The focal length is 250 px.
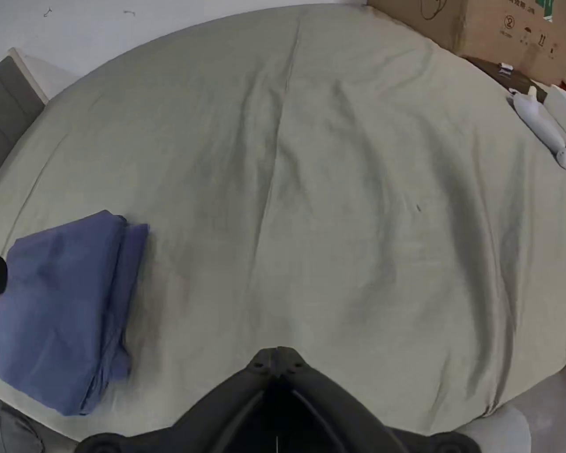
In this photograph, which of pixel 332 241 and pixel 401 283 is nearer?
pixel 401 283

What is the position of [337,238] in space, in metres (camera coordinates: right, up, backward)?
(0.042, -0.009, -0.193)

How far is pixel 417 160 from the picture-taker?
22.9 centimetres

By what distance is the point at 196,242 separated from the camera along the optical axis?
0.675 ft

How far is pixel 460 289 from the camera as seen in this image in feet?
0.521

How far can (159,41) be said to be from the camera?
2.260ft

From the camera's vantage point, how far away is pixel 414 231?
7.45 inches

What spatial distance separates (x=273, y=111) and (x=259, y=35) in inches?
15.11

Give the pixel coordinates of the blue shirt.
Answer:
[66, 311]

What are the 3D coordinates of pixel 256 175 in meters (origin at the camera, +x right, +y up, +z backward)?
(-0.025, 0.050, -0.237)

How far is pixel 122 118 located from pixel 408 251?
0.470 meters

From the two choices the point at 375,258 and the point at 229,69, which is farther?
the point at 229,69

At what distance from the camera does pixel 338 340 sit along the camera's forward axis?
15.4 cm

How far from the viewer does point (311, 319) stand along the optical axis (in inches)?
6.44

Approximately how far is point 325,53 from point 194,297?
0.453 metres

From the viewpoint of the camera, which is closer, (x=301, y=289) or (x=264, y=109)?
(x=301, y=289)

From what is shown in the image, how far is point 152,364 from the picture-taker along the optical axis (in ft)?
0.510

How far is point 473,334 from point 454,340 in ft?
0.058
